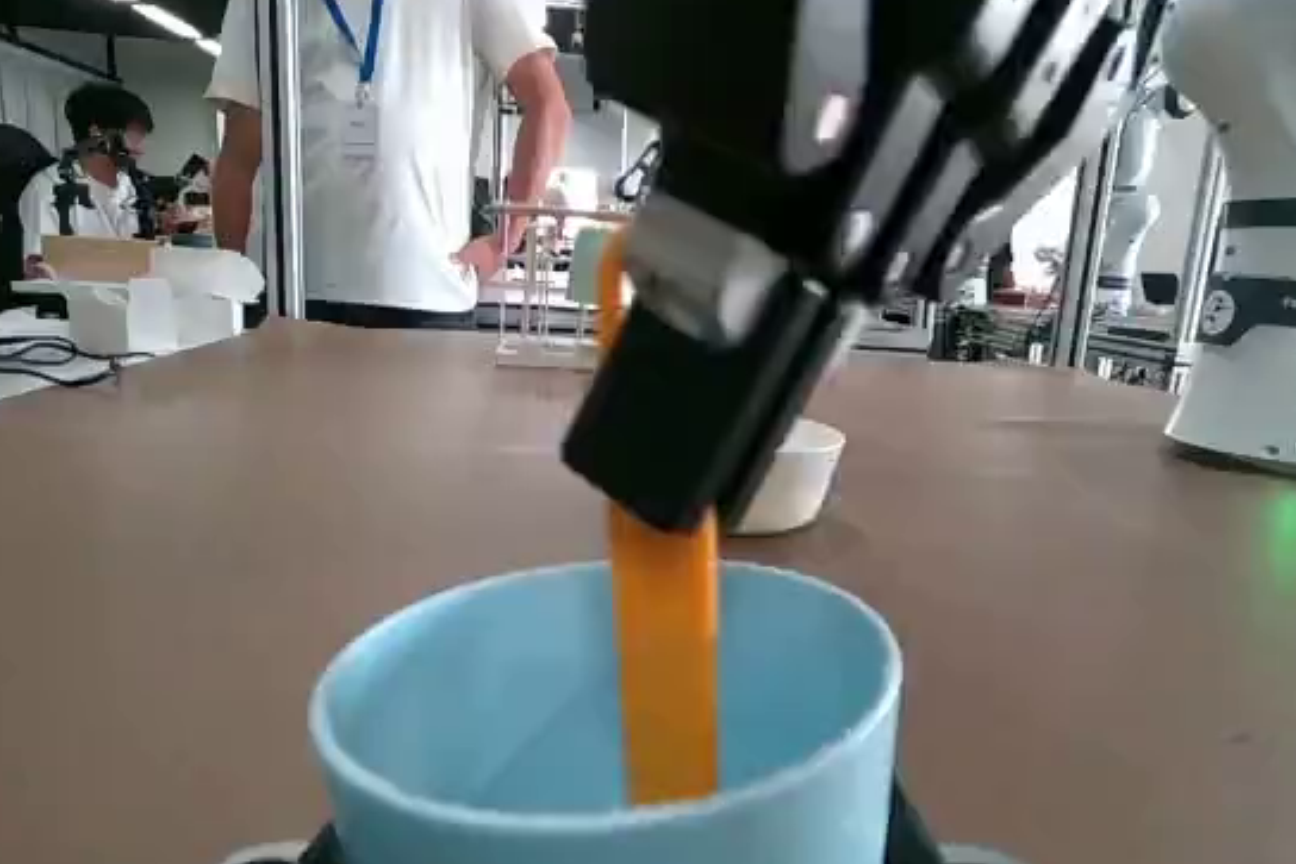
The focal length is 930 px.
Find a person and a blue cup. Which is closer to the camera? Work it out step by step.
Person: at (391, 105), depth ≈ 146.3 cm
Blue cup: at (606, 843), depth ≈ 8.3 cm
Depths: 8.3 < 146.3
Answer: blue cup
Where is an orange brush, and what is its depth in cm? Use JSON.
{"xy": [663, 653], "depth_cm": 13.2}
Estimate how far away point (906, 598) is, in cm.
39.6
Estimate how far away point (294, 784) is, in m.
0.23
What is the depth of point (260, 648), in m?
0.31
